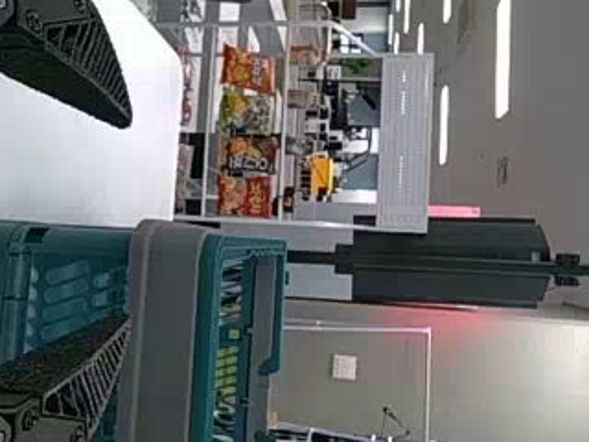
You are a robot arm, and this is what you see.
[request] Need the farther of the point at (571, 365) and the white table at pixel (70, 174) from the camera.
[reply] the point at (571, 365)
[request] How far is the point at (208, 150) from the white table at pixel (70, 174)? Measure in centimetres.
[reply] about 104.4 centimetres
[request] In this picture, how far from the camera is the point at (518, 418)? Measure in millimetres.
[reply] about 2077 millimetres
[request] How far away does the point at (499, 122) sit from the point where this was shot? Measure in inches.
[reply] about 162.1 inches
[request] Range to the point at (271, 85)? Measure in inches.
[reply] about 64.1 inches
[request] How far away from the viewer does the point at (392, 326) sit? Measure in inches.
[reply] about 87.2 inches
